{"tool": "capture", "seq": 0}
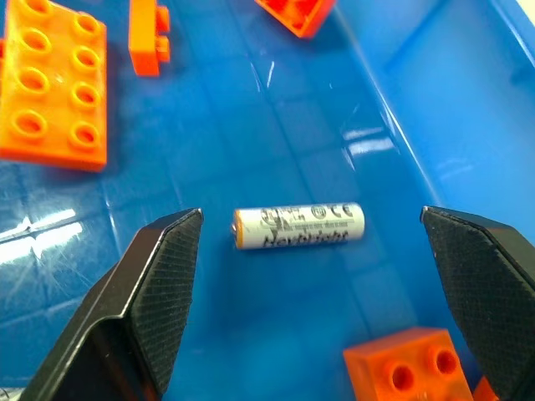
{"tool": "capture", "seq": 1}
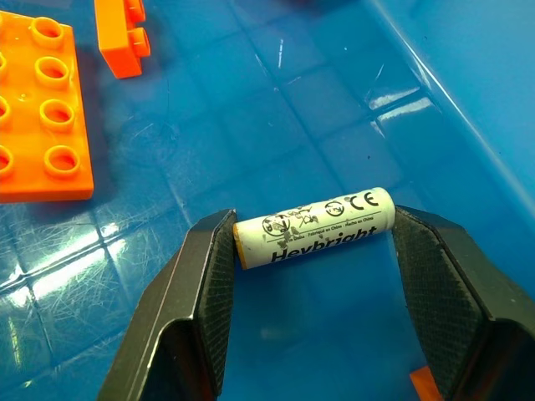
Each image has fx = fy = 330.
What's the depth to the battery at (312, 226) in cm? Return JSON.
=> {"value_cm": 10}
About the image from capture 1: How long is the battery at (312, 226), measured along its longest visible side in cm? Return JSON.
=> {"value_cm": 5}
